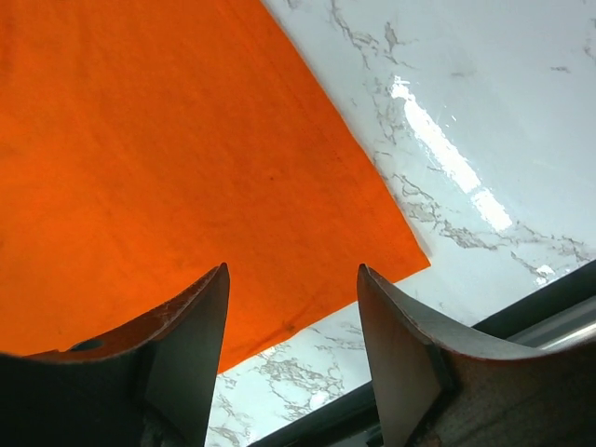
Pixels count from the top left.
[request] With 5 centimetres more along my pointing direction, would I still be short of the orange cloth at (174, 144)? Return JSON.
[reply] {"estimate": true}
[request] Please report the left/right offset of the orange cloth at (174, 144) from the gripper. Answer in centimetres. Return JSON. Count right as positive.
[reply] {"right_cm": -7.1}
